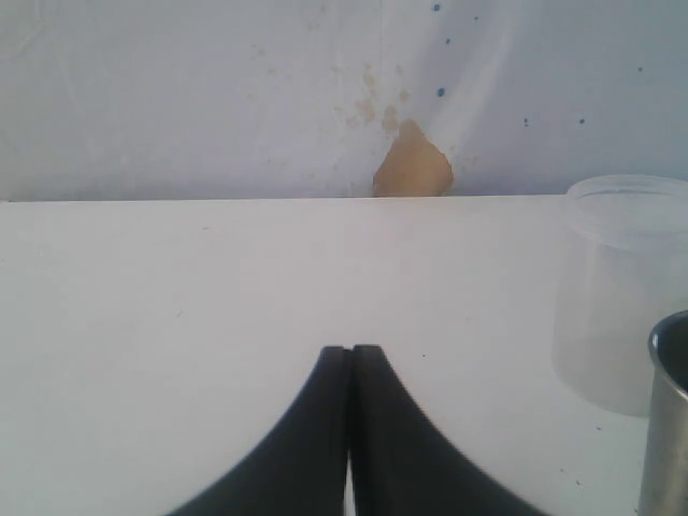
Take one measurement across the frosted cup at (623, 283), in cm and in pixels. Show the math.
True size ≈ 16.6 cm
Opposite edges: (613, 411), (632, 175)
Size in pixels = √((632 - 613)² + (411 - 175)²) = 237 px
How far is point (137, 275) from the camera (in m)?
0.557
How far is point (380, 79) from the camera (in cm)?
68.6
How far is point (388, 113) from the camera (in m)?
0.705
